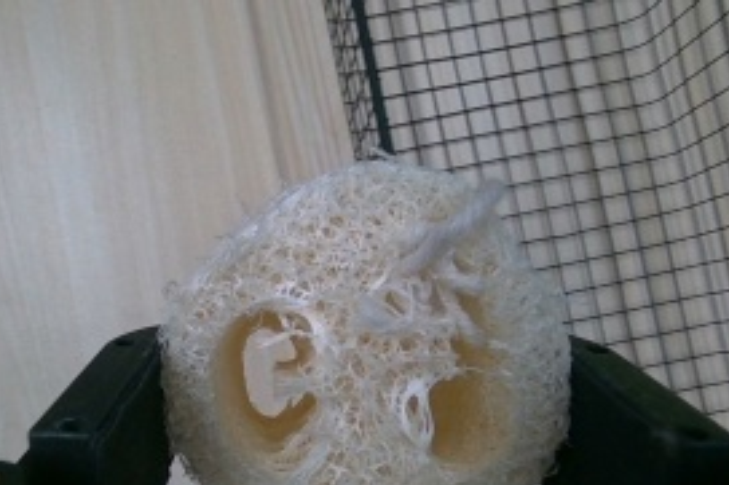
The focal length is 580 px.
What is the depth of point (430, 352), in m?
0.07
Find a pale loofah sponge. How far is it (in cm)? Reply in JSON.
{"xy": [363, 336], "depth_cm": 7.3}
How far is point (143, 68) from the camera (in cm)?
26.8
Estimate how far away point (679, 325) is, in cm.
26.2
